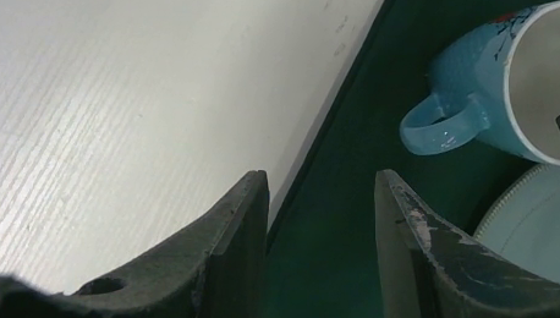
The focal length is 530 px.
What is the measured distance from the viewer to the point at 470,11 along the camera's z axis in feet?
1.103

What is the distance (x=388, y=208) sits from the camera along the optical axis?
0.119 meters

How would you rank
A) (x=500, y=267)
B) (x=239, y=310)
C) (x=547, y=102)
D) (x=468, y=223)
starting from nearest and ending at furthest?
(x=500, y=267)
(x=239, y=310)
(x=547, y=102)
(x=468, y=223)

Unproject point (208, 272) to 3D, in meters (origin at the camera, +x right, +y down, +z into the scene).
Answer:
(-0.011, 0.017, 0.082)

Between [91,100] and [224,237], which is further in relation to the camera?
[91,100]

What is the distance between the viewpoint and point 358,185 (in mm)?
333

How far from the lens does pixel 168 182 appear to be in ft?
1.036

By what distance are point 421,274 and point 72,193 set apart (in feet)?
0.866

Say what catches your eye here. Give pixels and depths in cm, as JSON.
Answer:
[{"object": "mug", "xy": [522, 89], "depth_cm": 30.5}]

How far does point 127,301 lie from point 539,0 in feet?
1.208

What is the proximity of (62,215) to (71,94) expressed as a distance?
6.7 cm

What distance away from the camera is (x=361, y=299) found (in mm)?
342

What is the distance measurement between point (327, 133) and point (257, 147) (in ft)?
0.142

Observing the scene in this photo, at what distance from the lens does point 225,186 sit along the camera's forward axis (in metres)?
0.323

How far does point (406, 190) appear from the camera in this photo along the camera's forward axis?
0.124 metres

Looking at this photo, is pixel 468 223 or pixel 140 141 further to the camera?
pixel 468 223

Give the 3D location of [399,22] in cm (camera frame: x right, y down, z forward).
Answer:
(7.6, -8.7, 32.5)

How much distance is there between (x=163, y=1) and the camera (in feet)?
0.997
